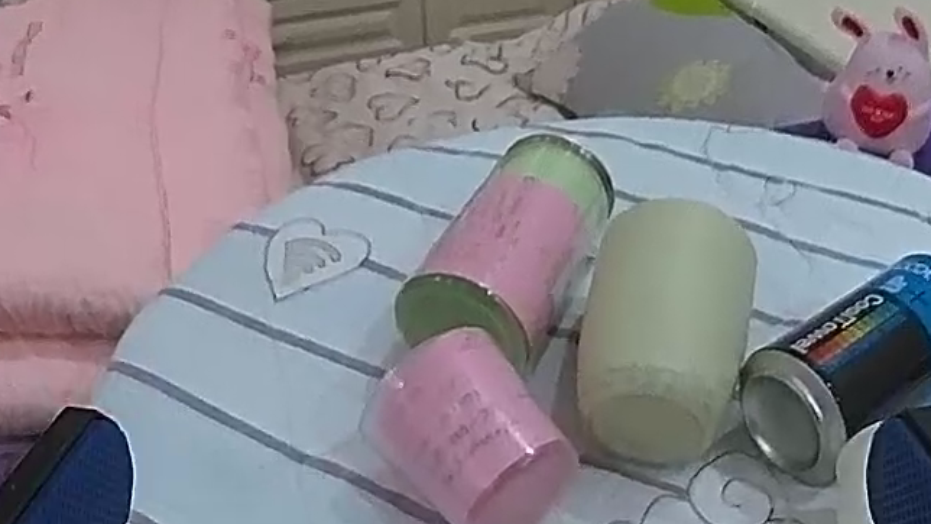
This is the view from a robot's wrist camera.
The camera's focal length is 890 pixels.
### Knock the blue can at pixel (x=894, y=345) into the pink cup at pixel (x=460, y=423): which way does the pink cup at pixel (x=460, y=423) go on camera, left or right?
A) right
B) left
B

### Suppose I rotate this shot 90° clockwise to make it portrait. Will the blue can at pixel (x=894, y=345) sit higher or lower in the frame than the pink cup at pixel (x=460, y=423)?
A) lower
B) higher
A

